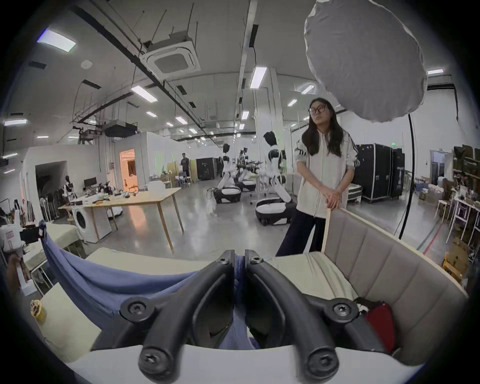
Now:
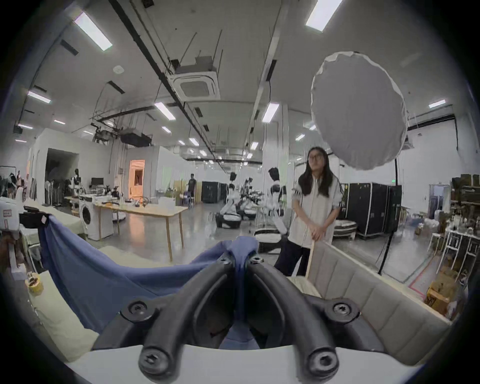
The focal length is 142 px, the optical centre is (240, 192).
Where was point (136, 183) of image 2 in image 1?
[130, 174]
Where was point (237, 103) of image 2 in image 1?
[222, 74]
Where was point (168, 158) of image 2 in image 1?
[158, 142]
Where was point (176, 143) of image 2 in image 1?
[163, 125]
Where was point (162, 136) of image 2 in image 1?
[148, 121]
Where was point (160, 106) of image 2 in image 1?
[138, 90]
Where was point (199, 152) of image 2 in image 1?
[189, 130]
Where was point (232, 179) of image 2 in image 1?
[225, 151]
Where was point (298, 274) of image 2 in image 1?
[312, 249]
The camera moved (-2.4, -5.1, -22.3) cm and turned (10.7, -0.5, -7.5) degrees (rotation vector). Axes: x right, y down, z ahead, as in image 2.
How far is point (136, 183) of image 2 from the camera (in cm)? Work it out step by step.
Match in image 1: (130, 174)
Lens distortion: too large to triangulate
Depth by eye ≈ 613.4 cm
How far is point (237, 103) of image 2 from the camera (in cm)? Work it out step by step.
Match in image 1: (222, 74)
Lens distortion: too large to triangulate
Depth by eye ≈ 580.0 cm
